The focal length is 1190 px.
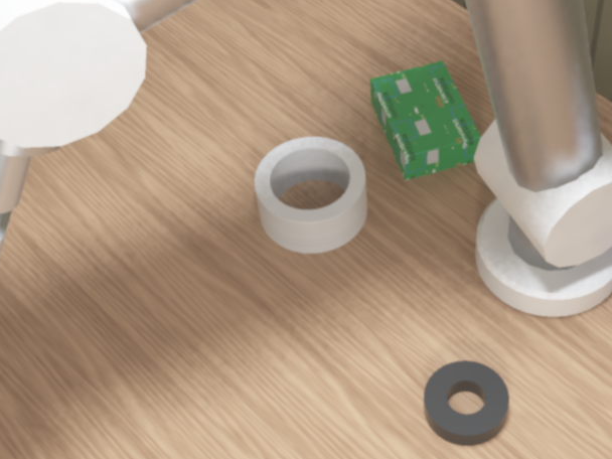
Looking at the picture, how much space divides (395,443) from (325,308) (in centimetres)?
15.0

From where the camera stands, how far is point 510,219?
1.050 meters

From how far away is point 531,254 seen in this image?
1042mm

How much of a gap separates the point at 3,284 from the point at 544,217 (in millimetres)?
513

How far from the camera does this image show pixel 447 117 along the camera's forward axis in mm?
1169

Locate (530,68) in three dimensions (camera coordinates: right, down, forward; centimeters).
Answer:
(15.6, -11.1, 82.5)

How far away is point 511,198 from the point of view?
0.993 m

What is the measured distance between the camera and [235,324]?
1.084 meters

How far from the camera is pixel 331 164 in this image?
1.154 m

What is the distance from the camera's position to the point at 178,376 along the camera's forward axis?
105.5 centimetres

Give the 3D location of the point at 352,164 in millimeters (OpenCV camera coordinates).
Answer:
(44, -61, 1126)

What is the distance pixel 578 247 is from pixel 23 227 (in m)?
0.535

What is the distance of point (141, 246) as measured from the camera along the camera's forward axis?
3.764ft

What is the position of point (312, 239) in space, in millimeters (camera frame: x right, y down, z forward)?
(6, 9, 1108)

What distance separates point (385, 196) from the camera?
1161 mm

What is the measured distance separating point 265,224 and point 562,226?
302 millimetres

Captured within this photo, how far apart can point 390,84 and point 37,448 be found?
1.617 ft
